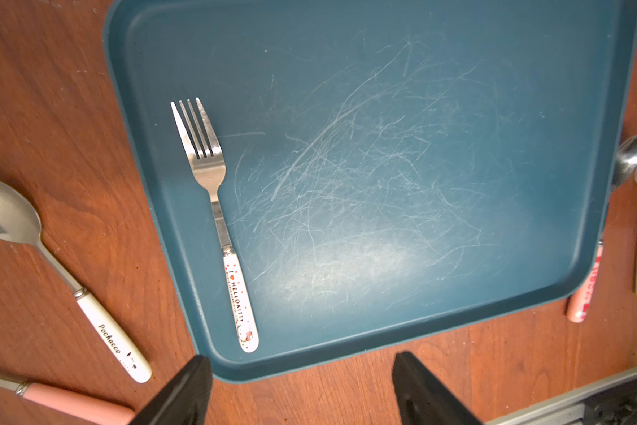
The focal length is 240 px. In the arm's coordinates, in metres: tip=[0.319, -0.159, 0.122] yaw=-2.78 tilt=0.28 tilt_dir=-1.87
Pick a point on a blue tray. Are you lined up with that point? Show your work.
Blue tray: at (416, 127)
Spot straight below the gripper: (284, 252)
Error right in the picture: about 0.104 m
Error up in the picture: about 0.090 m
Picture right, in the arm's axes = (cos(yaw), sin(yaw)) = (cos(-2.78), sin(-2.78)) = (-0.935, -0.354)
Picture up, in the arm's axes = (-sin(yaw), cos(yaw)) = (0.354, -0.935)
Move = error right * picture right + error up * picture up = 0.104 * (-0.935, -0.354) + 0.090 * (0.354, -0.935) = (-0.065, -0.121) m
New position = tip + move = (0.319, -0.159) + (-0.065, -0.121) = (0.254, -0.280) m
Length of the move = sqrt((-0.065)^2 + (-0.121)^2) = 0.137 m
Lined up (within 0.02 m)? 0.137 >= 0.02, so no
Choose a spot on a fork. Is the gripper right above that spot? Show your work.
Fork: at (205, 155)
Spot straight below the gripper: (284, 252)
Error right in the picture: about -0.052 m
Error up in the picture: about 0.071 m
Picture right, in the arm's axes = (cos(yaw), sin(yaw)) = (cos(-2.78), sin(-2.78)) = (-0.935, -0.354)
Picture up, in the arm's axes = (-sin(yaw), cos(yaw)) = (0.354, -0.935)
Move = error right * picture right + error up * picture up = -0.052 * (-0.935, -0.354) + 0.071 * (0.354, -0.935) = (0.074, -0.048) m
New position = tip + move = (0.319, -0.159) + (0.074, -0.048) = (0.393, -0.207) m
Length of the move = sqrt(0.074^2 + (-0.048)^2) = 0.088 m
Lined up (within 0.02 m)? 0.088 >= 0.02, so no
